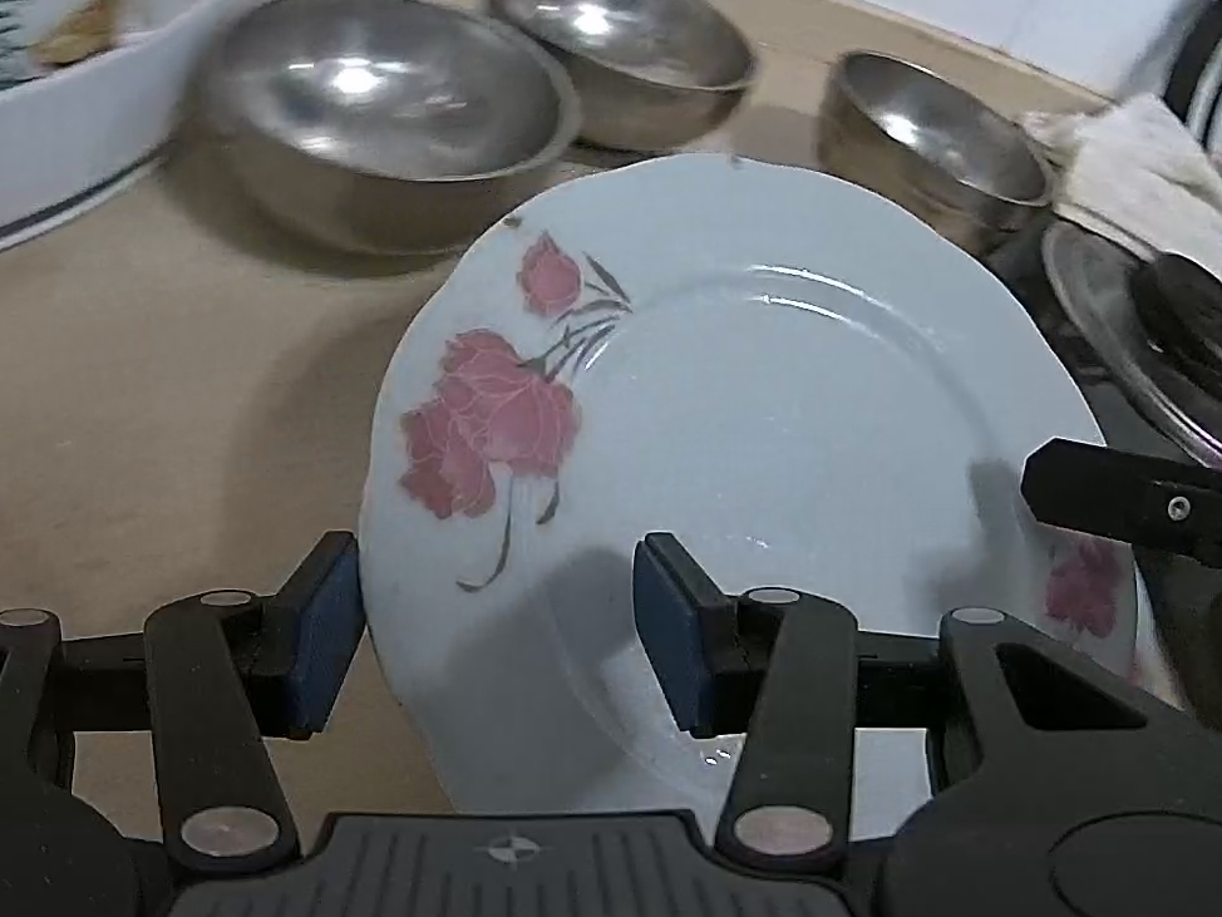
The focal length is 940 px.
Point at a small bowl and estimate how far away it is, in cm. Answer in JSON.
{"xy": [385, 121], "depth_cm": 30.5}
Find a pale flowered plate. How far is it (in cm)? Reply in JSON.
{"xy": [740, 358], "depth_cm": 18.7}
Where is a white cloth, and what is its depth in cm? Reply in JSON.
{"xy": [1138, 182], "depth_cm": 50.0}
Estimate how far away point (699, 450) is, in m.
0.18
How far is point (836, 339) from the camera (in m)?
0.19
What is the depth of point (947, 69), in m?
0.55
